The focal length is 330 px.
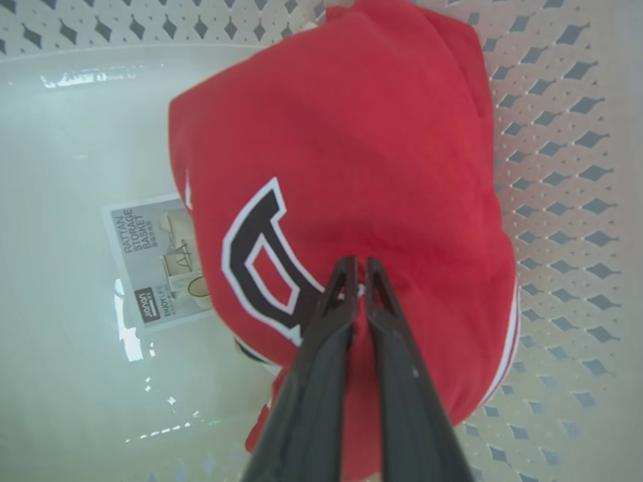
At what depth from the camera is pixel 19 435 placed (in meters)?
0.149

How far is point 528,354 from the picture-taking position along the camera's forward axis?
12.9 centimetres

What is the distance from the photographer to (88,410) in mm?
159

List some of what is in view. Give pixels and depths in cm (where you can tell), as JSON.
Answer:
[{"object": "label sticker", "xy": [151, 261], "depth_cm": 16.7}, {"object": "clothing", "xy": [355, 134]}]

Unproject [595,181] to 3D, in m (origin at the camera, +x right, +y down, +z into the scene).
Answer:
(0.097, -0.021, 0.104)

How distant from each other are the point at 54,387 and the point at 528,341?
0.217 m

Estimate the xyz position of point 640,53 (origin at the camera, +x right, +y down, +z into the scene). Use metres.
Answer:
(0.097, -0.058, 0.086)

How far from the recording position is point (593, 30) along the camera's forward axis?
94mm

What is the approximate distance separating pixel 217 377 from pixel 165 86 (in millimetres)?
150

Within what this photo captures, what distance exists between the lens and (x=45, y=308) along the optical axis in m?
0.154

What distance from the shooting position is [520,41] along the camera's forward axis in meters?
0.114

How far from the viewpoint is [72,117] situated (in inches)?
6.11

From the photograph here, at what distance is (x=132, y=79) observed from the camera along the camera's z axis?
16.1 cm

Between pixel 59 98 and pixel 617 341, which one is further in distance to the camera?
pixel 59 98

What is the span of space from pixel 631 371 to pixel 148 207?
0.698ft

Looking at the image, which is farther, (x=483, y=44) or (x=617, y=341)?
(x=483, y=44)

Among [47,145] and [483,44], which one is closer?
[483,44]
